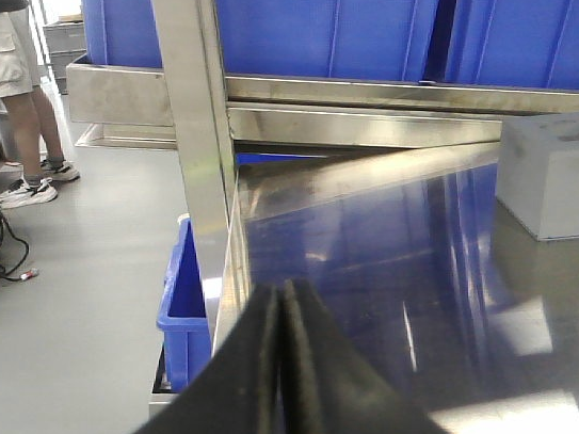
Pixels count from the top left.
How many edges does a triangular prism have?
Nine edges
What is the distance between the camera and the spot at (x=163, y=78) in mm?
Approx. 628 millimeters.
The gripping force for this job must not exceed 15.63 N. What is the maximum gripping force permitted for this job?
The maximum permitted gripping force is 15.63 N.
I'd like the distance from the camera to the person at (x=0, y=49). Give it in mm.
Approx. 2160 millimeters.
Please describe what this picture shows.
The picture shows a shiny metal surface with metal framing and blue panels, a pale grey box-like object at the right, a dark blurred shape at the bottom, and the lower legs of a person at the left.
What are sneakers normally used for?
Sneakers are worn on the feet for walking, exercise and everyday comfort.
How far back from the lens is the spot at (x=288, y=224) in mm?
Approx. 502 millimeters.
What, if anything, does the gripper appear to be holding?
The gripper does not appear to be holding anything.
